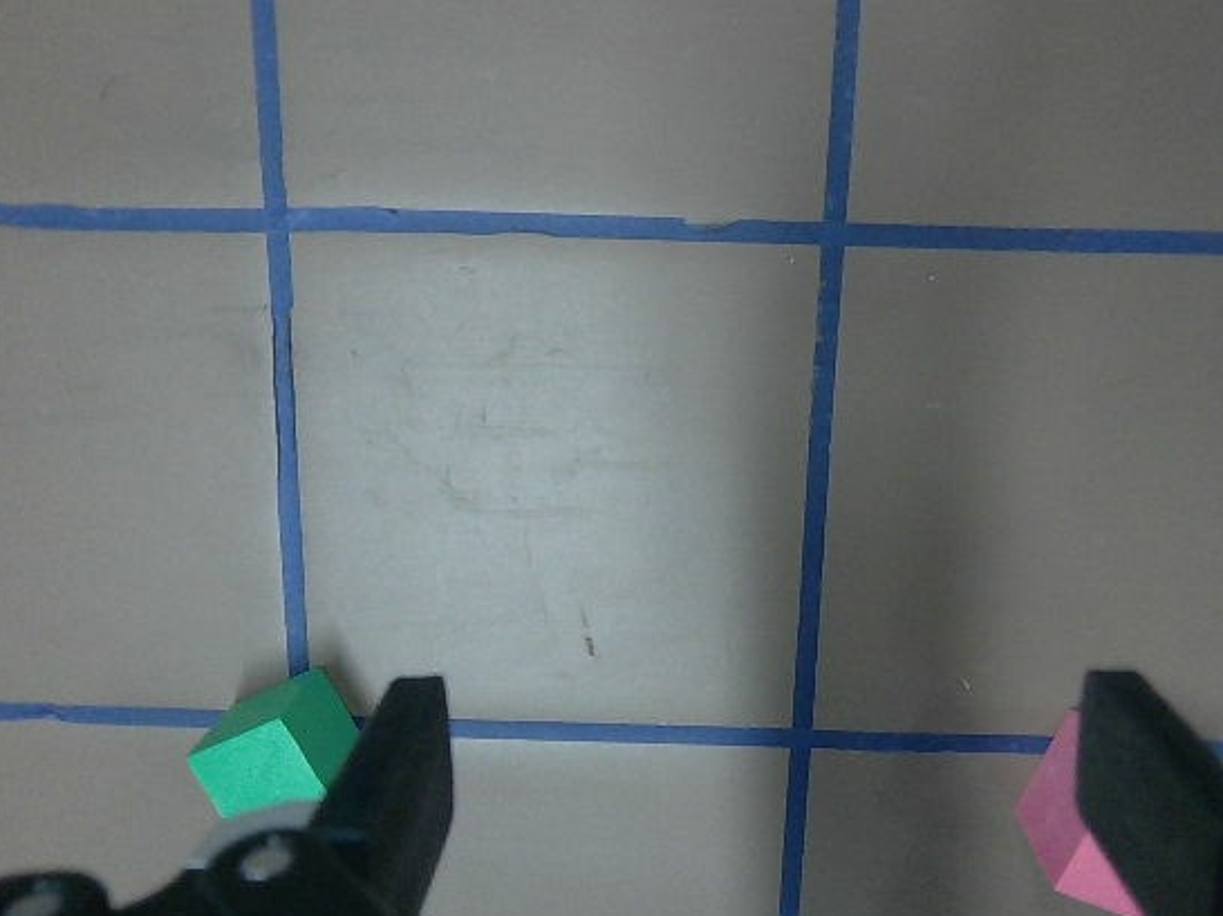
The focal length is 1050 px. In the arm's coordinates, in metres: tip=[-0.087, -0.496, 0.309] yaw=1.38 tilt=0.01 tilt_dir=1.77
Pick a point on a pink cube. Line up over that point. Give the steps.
Pink cube: pixel (1076, 863)
Spot straight below the gripper: (724, 386)
Gap right in the image: about 0.148 m
Gap up in the image: about -0.203 m
Image right, in the arm's axes = (cos(yaw), sin(yaw)) = (cos(1.38), sin(1.38)) = (0.190, 0.982)
Image up, in the arm's axes = (-sin(yaw), cos(yaw)) = (-0.982, 0.190)
Move = gap right * image right + gap up * image up = 0.148 * (0.190, 0.982) + (-0.203) * (-0.982, 0.190) = (0.227, 0.107) m
Goal = tip + move = (-0.087, -0.496) + (0.227, 0.107) = (0.140, -0.389) m
Length of the move = sqrt(0.227^2 + 0.107^2) = 0.251 m
Lined up before the move (within 0.02 m)? 0.251 >= 0.02, so no
